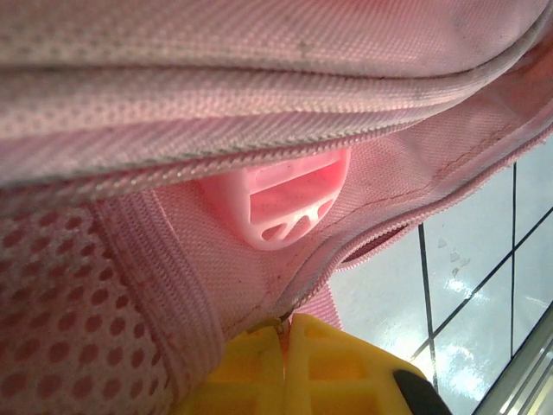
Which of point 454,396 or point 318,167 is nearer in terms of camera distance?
point 318,167

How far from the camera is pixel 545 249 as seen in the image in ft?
0.883

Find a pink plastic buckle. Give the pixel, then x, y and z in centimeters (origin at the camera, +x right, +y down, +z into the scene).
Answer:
[285,204], at (0.2, -0.1, 7.6)

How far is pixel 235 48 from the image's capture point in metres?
0.047

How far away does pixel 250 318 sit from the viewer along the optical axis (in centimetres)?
8.0

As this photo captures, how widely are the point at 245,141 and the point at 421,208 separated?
0.068 meters

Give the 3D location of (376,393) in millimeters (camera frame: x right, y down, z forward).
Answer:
(17, 32, 58)

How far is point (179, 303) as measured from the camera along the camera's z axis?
60 millimetres

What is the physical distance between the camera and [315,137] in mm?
63

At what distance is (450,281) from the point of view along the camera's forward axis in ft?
0.597

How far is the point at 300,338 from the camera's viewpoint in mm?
76

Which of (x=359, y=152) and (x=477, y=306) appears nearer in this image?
(x=359, y=152)

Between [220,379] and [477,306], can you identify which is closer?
[220,379]

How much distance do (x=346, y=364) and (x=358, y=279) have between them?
0.066 meters

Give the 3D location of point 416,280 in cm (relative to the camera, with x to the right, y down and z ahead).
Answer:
(6.7, 3.3, 16.0)

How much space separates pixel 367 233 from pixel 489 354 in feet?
0.689

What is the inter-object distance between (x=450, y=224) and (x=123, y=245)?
0.160 m

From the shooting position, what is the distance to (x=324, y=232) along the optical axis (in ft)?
0.309
